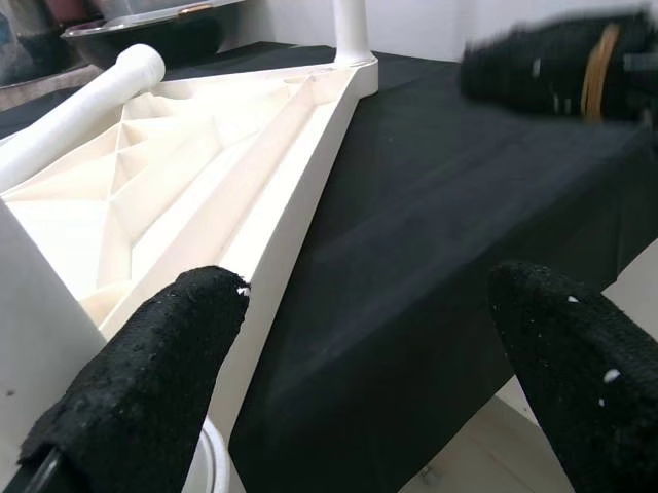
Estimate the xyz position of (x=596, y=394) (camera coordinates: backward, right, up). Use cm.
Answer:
(-6.5, 4.2, -2.3)

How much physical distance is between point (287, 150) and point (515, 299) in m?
0.263

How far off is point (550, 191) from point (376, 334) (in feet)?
0.501

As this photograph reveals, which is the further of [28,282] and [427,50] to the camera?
[427,50]

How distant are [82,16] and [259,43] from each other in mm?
361

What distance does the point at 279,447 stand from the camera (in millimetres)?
165

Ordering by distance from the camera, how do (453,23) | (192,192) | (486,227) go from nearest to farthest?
(486,227)
(192,192)
(453,23)

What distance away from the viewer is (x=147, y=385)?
6.0 cm

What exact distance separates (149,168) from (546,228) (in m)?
0.253

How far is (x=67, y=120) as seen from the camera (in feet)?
1.197

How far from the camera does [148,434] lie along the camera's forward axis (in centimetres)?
6.1

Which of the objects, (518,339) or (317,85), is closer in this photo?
(518,339)

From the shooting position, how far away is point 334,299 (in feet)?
0.665

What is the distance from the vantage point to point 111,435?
54 millimetres

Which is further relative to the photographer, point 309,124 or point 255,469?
point 309,124

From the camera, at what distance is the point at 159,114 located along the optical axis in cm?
42.6

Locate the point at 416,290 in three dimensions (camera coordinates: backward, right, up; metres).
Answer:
(-0.200, 0.043, -0.020)

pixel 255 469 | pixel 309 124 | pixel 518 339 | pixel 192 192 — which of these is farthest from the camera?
pixel 309 124

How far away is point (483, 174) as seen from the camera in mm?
283

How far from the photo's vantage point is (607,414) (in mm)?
63

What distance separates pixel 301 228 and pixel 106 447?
19.8 cm

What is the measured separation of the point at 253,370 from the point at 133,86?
0.376 m

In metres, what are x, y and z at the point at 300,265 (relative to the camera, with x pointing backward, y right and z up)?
(-0.229, -0.015, -0.010)
